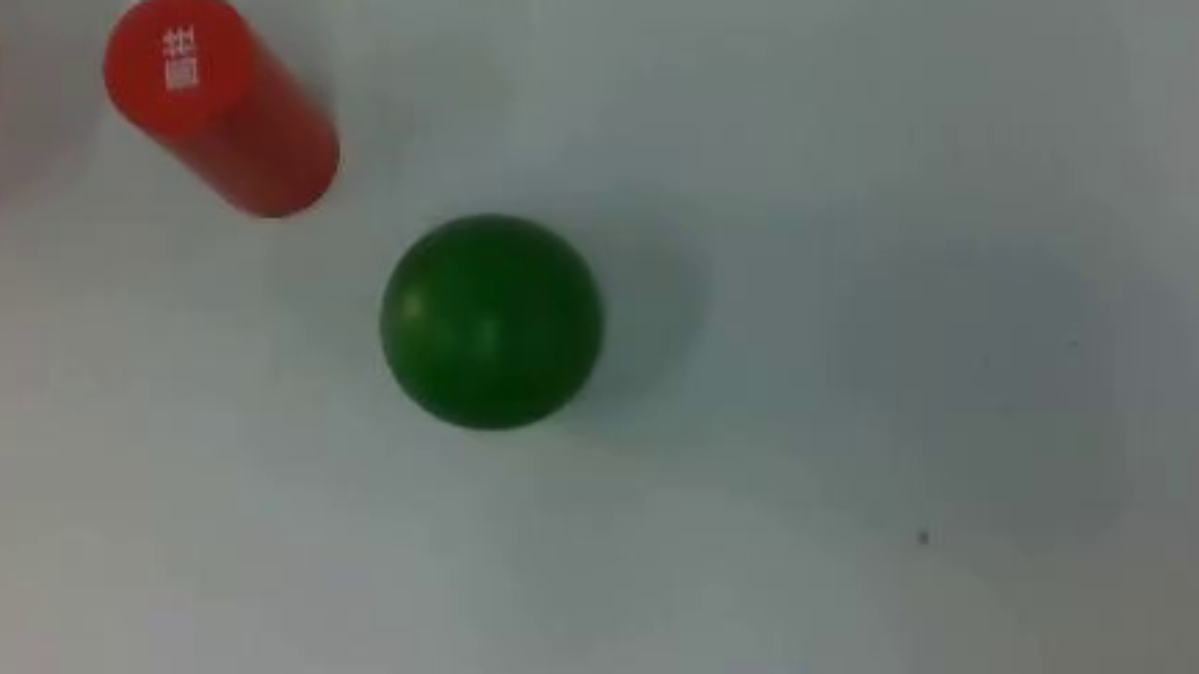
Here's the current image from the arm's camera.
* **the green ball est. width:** 1.7 inches
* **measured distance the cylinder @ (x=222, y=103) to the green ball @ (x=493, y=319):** 2.5 inches
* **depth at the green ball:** 12.6 inches
